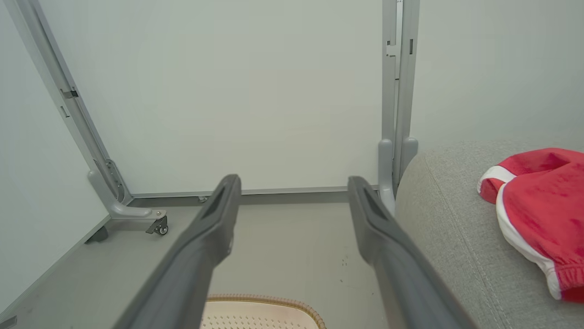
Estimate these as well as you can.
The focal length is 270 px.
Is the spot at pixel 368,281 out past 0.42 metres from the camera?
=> yep
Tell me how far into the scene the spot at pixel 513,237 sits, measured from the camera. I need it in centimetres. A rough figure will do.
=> About 25 centimetres from the camera.
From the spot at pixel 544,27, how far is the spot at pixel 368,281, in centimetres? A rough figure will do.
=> Looks like 71 centimetres.
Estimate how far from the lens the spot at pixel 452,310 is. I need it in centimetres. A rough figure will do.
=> Somewhere near 6 centimetres.
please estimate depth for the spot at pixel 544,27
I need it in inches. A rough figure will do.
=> Depth: 24 inches.
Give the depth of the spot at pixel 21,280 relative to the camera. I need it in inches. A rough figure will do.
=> It's 26 inches away.
